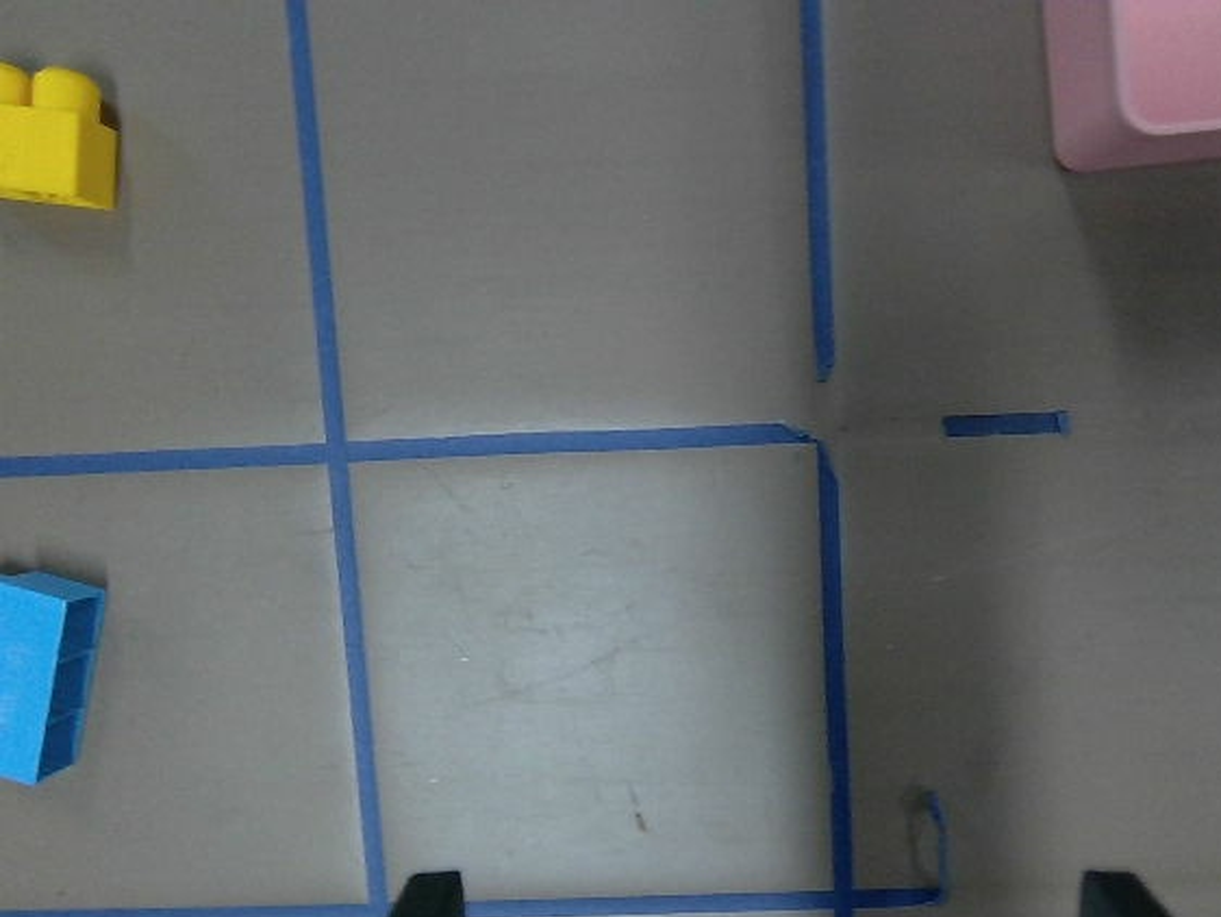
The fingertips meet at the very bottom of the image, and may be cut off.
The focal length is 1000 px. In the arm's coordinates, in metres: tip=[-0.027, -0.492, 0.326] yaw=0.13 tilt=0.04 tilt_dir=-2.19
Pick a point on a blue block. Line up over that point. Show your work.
Blue block: at (51, 618)
Spot straight below the gripper: (745, 551)
Gap right in the image ≈ -0.323 m
Gap up in the image ≈ -0.025 m
Image right, in the arm's axes = (cos(yaw), sin(yaw)) = (cos(0.13), sin(0.13)) = (0.992, 0.130)
Image up, in the arm's axes = (-sin(yaw), cos(yaw)) = (-0.130, 0.992)
Move = gap right × image right + gap up × image up = -0.323 × (0.992, 0.130) + (-0.025) × (-0.130, 0.992) = (-0.317, -0.067) m
New position = tip + move = (-0.027, -0.492) + (-0.317, -0.067) = (-0.344, -0.559) m
Length of the move = √((-0.317)² + (-0.067)²) = 0.324 m
Lined up before the move (within 0.02 m)? 0.324 ≥ 0.02, so no
